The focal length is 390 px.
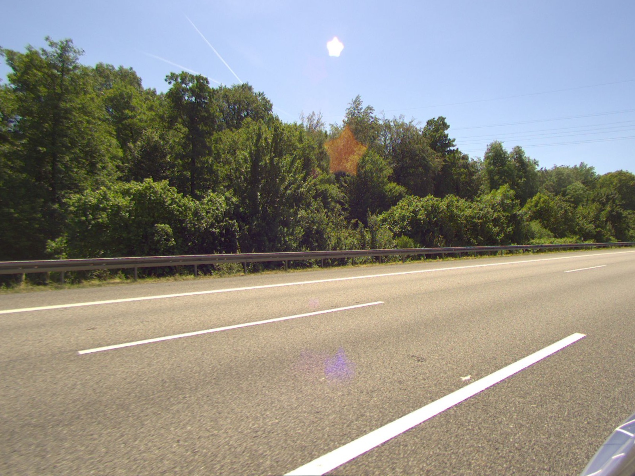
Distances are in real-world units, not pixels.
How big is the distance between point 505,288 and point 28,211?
28105mm

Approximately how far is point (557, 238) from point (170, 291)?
41.2 meters

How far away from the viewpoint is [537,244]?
32.6 metres

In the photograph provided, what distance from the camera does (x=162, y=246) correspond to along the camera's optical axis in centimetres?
1673

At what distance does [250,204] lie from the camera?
839 inches

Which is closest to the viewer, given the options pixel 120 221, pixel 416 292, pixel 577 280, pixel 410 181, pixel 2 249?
pixel 416 292

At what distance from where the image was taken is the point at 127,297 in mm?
8994

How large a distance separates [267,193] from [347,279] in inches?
395

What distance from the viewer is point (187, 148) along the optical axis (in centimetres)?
3642

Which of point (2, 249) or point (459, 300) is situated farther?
point (2, 249)

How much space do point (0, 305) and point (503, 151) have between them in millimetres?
80578

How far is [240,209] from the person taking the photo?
2011 centimetres

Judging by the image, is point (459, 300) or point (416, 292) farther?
point (416, 292)

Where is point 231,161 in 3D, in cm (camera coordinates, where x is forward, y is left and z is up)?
(2122, 463, 401)

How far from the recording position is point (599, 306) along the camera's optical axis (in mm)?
8258

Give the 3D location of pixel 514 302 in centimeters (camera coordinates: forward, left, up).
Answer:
(856, -424, -134)

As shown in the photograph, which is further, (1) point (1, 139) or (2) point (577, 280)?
(1) point (1, 139)

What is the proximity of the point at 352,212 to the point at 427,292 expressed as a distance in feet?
150

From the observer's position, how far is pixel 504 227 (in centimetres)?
3742

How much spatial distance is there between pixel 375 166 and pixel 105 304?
1784 inches

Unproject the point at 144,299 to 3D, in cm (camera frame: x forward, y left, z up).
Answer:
(879, 387, -132)

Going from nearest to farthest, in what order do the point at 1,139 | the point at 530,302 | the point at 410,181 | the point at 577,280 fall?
1. the point at 530,302
2. the point at 577,280
3. the point at 1,139
4. the point at 410,181

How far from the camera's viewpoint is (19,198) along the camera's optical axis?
26106 millimetres
